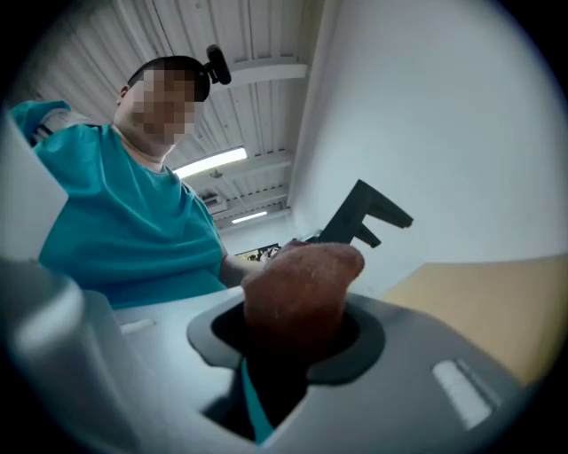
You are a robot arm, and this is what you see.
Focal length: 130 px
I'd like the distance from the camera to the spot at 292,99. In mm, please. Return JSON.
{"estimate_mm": 1467}

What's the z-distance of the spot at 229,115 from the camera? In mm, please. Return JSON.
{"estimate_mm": 1482}

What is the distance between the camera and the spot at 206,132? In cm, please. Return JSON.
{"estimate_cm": 160.5}

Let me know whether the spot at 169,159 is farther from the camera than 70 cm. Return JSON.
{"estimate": true}

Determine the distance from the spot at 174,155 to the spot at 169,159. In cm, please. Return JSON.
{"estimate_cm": 12.0}

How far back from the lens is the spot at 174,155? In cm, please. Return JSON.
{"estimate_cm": 174.0}

